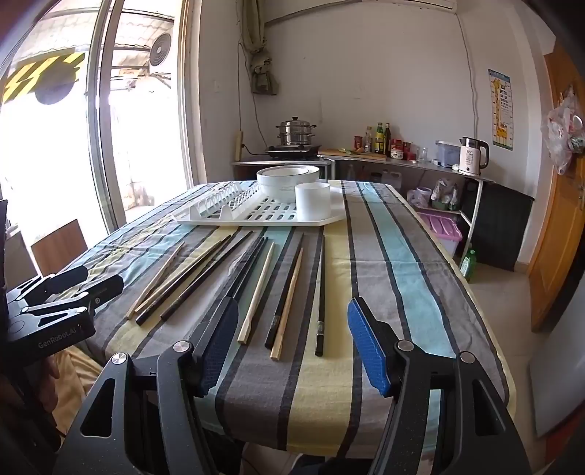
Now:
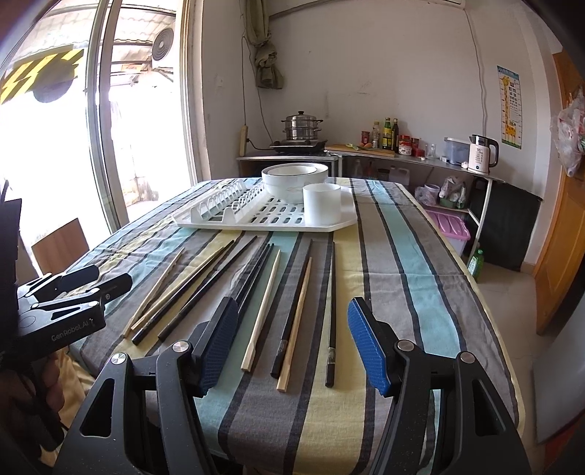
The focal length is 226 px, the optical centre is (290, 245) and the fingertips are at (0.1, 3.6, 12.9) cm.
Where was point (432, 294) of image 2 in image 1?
[416, 279]
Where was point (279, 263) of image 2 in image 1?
[273, 253]
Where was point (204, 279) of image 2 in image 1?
[203, 268]
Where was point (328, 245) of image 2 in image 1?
[318, 238]
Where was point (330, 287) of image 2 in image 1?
[319, 272]
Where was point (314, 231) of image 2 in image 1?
[306, 225]
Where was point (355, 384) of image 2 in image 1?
[344, 352]
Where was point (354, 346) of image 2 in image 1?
[345, 329]
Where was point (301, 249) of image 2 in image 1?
[293, 241]
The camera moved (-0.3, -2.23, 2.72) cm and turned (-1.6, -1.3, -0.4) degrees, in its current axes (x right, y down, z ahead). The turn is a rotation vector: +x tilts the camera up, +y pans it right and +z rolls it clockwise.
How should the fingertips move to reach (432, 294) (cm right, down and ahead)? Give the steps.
Same point in image 1: (416, 279)
Lens distortion: too large to triangulate
Estimated depth: about 23.4 cm
Right of the camera: about 17.5 cm
Down from the camera: about 6.1 cm
From the fingertips = (right, down, depth) - fingertips = (17.5, 6.1, 23.4) - (0.1, 3.6, 12.9) = (17.4, 2.5, 10.5) cm
Between the fingers? no
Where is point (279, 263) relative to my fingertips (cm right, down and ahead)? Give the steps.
Same point in image 1: (273, 253)
Lens distortion: small
Without the rotation = (273, 253) rotated by (1.6, 1.3, 0.4) degrees = (278, 247)
Disparity in y = 247 - 263 = -16 px
Pixels from centre = 247 - 245 = 2 px
Depth = (focal length * move down - pixels from centre * move ahead) / disparity = (226 * (-2.23) - 2 * 2.72) / (-16) = (-503.98 - 5.44) / (-16) = -509.42 / (-16) = 31.8 cm
Right of the camera = (x - centre x) * depth / focal length = (279 - 290) * 31.8 / 226 = -1.5 cm
Down from the camera = (y - centre y) * depth / focal length = (263 - 245) * 31.8 / 226 = 2.5 cm
From the fingertips = (right, down, depth) - fingertips = (-1.5, 2.5, 31.8) - (0.1, 3.6, 12.9) = (-1.6, -1.1, 18.9) cm
Between the fingers? no
